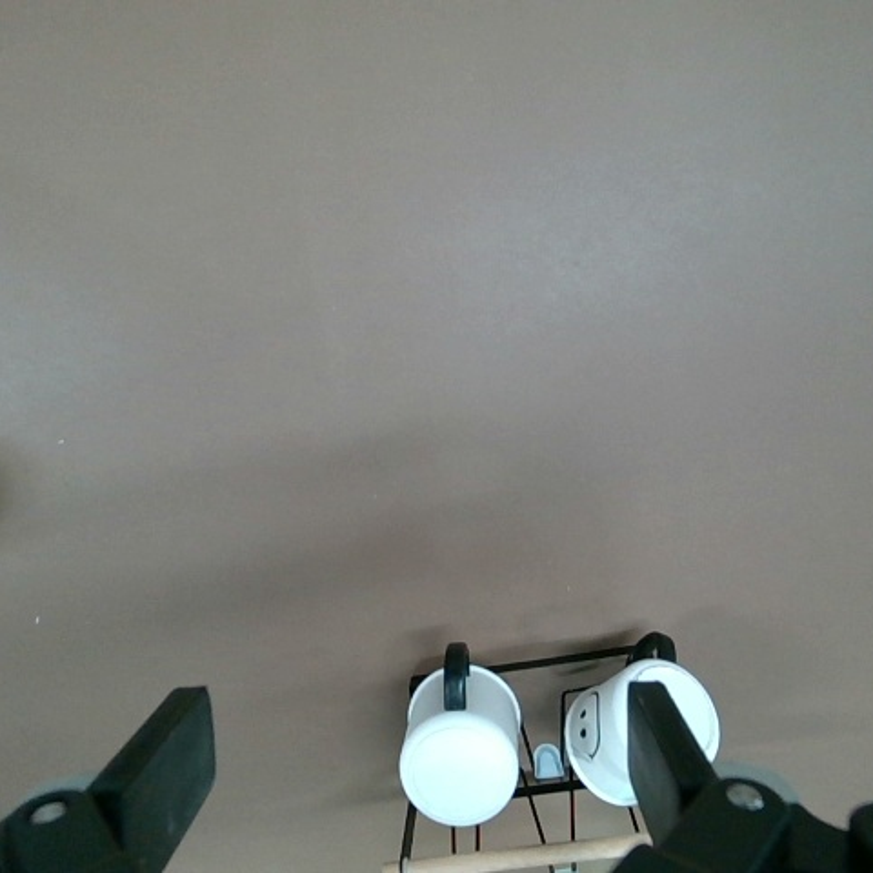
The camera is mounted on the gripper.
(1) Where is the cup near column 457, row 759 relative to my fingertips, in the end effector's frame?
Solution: Right: 0.6cm, down: 20.6cm and forward: 31.4cm
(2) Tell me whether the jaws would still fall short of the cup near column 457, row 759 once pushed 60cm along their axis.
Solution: No
